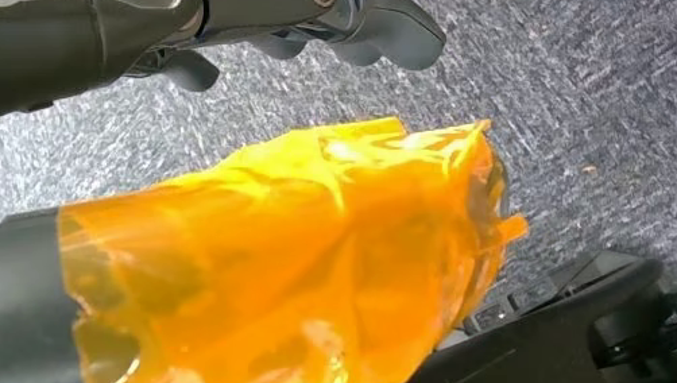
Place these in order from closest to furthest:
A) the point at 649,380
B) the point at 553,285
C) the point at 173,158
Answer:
1. the point at 649,380
2. the point at 553,285
3. the point at 173,158

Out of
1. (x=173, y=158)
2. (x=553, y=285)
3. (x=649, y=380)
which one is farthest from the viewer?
(x=173, y=158)

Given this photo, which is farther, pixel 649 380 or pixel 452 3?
pixel 452 3

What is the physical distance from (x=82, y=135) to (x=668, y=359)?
75.5 cm

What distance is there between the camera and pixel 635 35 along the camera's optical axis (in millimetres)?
464

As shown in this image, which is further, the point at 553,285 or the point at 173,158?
the point at 173,158

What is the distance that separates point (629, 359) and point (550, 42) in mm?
357

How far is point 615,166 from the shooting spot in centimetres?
46.2

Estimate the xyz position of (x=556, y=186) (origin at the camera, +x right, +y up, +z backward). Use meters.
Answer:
(0.171, 0.004, -0.480)

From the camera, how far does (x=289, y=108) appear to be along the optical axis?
0.602 meters

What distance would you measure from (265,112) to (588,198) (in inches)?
12.63

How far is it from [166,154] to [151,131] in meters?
0.040

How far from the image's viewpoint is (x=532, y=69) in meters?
0.495

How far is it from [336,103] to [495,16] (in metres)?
0.163

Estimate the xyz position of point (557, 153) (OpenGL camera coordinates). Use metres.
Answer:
(0.173, 0.031, -0.482)

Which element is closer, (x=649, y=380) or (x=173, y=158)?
(x=649, y=380)

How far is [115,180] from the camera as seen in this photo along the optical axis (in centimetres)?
73.1

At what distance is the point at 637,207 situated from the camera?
17.86 inches

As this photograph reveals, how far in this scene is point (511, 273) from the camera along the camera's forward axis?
0.492 metres

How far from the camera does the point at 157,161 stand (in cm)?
69.5

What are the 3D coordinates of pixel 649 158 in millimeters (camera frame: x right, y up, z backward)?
(228, 24, -453)

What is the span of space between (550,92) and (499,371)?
39.4 cm

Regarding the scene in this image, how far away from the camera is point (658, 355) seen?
0.179m
